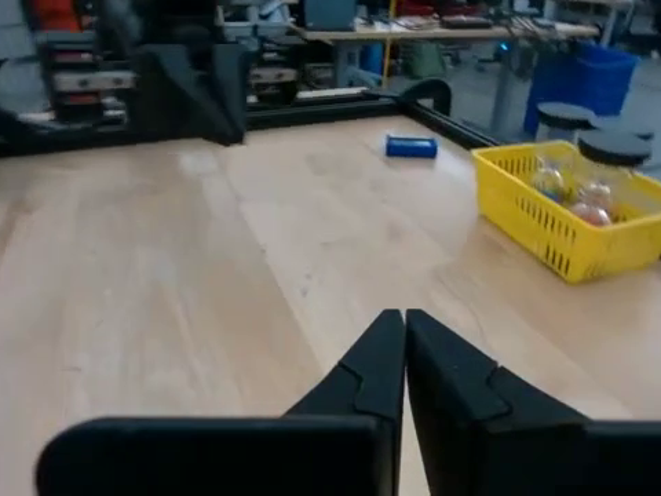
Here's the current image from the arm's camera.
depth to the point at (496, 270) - 341 mm
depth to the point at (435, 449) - 76 mm
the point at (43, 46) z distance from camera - 304 mm
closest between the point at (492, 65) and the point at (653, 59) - The point at (492, 65)
